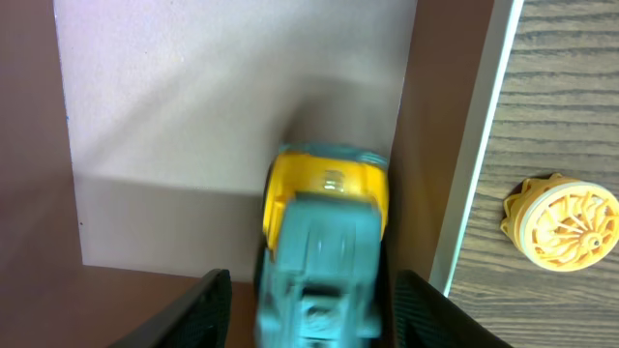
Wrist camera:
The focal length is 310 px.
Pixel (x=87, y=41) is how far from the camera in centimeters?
roughly 16.8 centimetres
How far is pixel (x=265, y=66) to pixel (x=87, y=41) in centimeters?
roughly 9.7 centimetres
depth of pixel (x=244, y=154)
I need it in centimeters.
roughly 18.4 centimetres
